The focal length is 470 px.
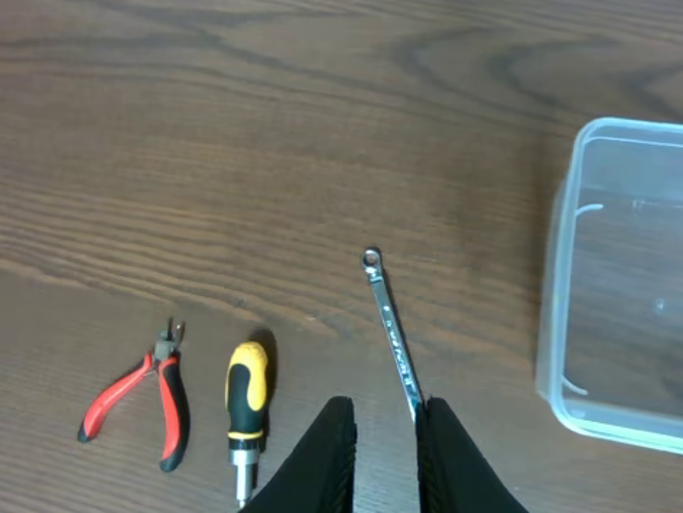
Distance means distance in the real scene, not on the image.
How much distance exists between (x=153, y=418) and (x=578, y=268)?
34.9cm

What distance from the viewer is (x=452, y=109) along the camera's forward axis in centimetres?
39.3

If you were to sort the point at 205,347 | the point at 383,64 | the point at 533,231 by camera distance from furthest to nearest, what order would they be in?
the point at 383,64, the point at 205,347, the point at 533,231

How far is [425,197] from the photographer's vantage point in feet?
1.245

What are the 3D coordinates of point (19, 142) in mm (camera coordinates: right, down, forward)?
(-295, -105, 460)

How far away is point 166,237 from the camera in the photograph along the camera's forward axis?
0.412 meters

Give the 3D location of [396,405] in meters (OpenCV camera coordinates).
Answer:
(0.042, 0.111, 0.348)

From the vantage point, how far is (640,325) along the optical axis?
1.070ft

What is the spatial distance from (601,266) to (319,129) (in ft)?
0.841

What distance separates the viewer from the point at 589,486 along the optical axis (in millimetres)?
311

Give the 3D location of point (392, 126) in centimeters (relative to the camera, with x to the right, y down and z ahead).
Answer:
(4.4, -11.1, 39.9)

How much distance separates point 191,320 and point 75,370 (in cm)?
10.2

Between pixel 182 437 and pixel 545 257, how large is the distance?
1.011 ft

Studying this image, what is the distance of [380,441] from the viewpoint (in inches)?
13.55

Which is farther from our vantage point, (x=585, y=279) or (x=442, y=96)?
(x=442, y=96)

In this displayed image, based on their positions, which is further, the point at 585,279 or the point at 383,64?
the point at 383,64

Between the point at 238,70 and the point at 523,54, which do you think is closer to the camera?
the point at 523,54

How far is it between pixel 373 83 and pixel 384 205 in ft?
0.375

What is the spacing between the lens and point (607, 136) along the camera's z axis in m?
0.341

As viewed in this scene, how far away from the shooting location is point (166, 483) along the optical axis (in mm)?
366

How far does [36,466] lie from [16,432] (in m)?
0.032

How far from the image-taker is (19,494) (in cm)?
38.5

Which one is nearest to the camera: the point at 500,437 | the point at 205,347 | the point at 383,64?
the point at 500,437
